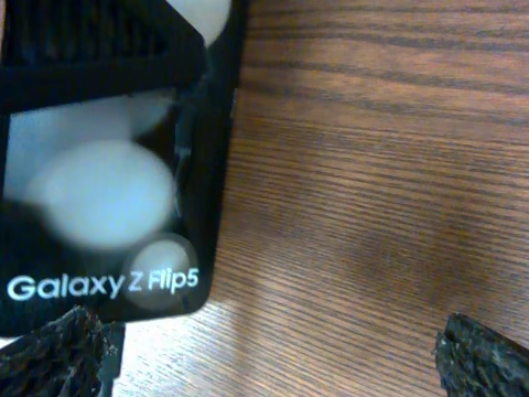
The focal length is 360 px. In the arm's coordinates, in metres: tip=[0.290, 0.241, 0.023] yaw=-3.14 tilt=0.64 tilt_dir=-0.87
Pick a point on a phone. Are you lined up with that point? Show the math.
Phone: pixel (103, 222)
Spot straight below the gripper: (316, 301)
Error right in the picture ~ -0.059 m
Error up in the picture ~ 0.027 m
Picture right, in the arm's axes = (cos(yaw), sin(yaw)) = (cos(-3.14), sin(-3.14)) = (-1.000, -0.002)
Picture up, in the arm's axes = (-sin(yaw), cos(yaw)) = (0.002, -1.000)
Move = error right * picture right + error up * picture up = -0.059 * (-1.000, -0.002) + 0.027 * (0.002, -1.000) = (0.059, -0.027) m
New position = tip + move = (0.290, 0.241) + (0.059, -0.027) = (0.349, 0.214) m
Distance to move = sqrt(0.059**2 + (-0.027)**2) = 0.065 m
Lined up (within 0.02 m)? 0.065 >= 0.02, so no
